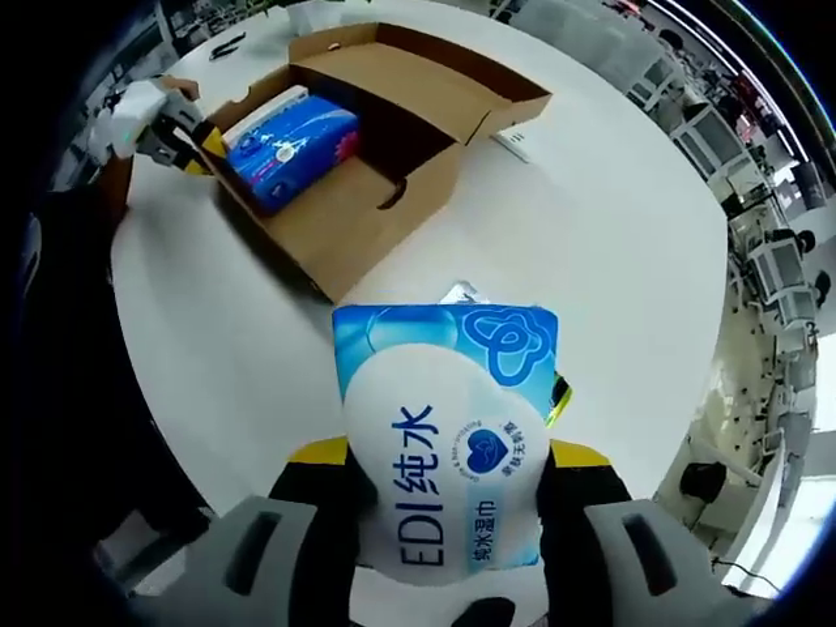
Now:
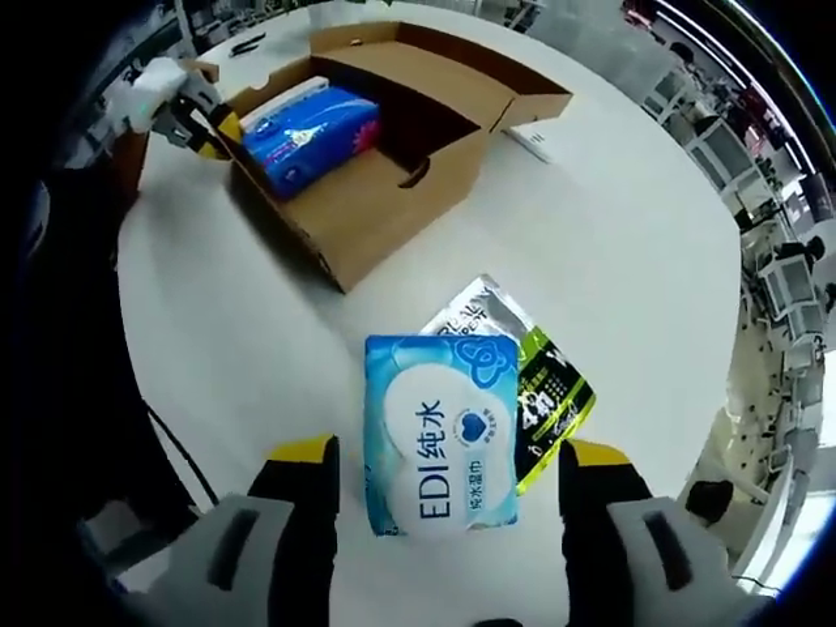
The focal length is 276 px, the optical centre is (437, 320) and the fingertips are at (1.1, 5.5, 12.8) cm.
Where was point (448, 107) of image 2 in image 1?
[426, 121]
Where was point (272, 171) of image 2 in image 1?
[258, 189]
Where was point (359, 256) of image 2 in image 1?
[343, 271]
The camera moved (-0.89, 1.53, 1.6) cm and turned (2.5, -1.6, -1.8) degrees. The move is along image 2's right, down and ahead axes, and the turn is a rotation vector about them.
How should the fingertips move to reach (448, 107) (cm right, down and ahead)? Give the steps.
In image 1: (426, 121)
Lens distortion: too large to triangulate
Depth by eye ≈ 17.8 cm
Right of the camera ≈ 0.9 cm
Down from the camera ≈ -17.6 cm
Offset = (right, down, depth) - fingertips = (0.9, -17.6, 17.8) - (1.1, 5.5, 12.8) = (-0.2, -23.1, 5.0) cm
If I closed now, would that point be between the fingertips? no
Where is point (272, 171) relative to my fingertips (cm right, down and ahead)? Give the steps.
In image 1: (258, 189)
Lens distortion: too large to triangulate
Depth by eye ≈ 19.1 cm
Right of the camera ≈ -15.1 cm
Down from the camera ≈ -13.6 cm
Offset = (right, down, depth) - fingertips = (-15.1, -13.6, 19.1) - (1.1, 5.5, 12.8) = (-16.2, -19.1, 6.3) cm
If I closed now, would that point be between the fingertips? no
